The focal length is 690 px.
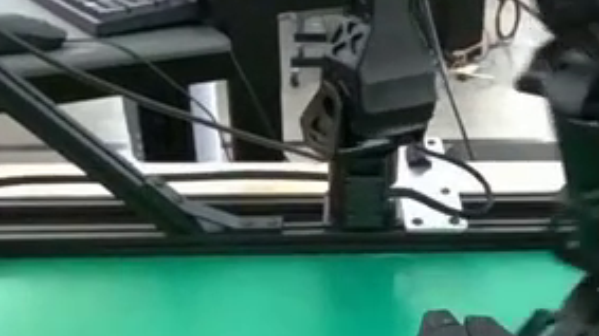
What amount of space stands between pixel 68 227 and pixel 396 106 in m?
0.28

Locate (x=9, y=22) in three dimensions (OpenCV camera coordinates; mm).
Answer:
(-319, -161, 834)

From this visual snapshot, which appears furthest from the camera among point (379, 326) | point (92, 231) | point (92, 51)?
point (92, 51)

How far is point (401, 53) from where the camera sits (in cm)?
49.3

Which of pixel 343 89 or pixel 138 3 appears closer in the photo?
pixel 343 89

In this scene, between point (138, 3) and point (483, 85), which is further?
point (483, 85)

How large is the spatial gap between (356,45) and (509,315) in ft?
0.73

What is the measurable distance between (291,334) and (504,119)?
2.80 m

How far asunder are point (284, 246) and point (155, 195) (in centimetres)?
10.5

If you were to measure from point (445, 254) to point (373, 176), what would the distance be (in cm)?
8.6

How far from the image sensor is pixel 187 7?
0.93 meters

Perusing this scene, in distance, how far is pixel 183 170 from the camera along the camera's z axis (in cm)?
68.7

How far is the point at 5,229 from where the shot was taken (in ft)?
1.86

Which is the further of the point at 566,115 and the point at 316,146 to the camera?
the point at 316,146

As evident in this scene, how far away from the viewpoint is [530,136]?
2864mm

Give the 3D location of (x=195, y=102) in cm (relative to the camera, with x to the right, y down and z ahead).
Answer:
(-13.0, -8.3, 93.1)

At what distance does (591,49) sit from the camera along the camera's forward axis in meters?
0.31

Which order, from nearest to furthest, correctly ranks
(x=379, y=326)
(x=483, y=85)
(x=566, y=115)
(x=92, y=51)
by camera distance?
(x=566, y=115) < (x=379, y=326) < (x=92, y=51) < (x=483, y=85)

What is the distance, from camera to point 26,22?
2.782 ft

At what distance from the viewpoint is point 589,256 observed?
1.157 feet

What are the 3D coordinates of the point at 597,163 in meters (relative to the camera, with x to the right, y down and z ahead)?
(0.148, -0.002, 0.321)

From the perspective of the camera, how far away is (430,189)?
588 millimetres

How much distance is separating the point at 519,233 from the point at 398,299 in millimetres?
126
